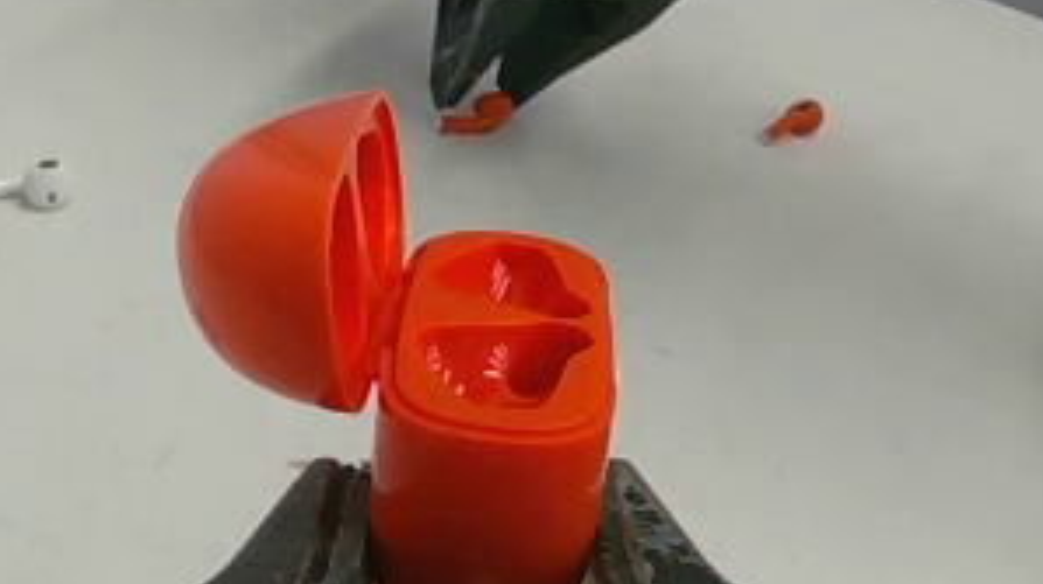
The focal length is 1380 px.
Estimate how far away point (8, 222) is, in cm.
43.4
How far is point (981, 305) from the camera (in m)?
0.50
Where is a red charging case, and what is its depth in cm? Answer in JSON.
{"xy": [488, 333], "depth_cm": 12.4}
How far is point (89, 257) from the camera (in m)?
0.43
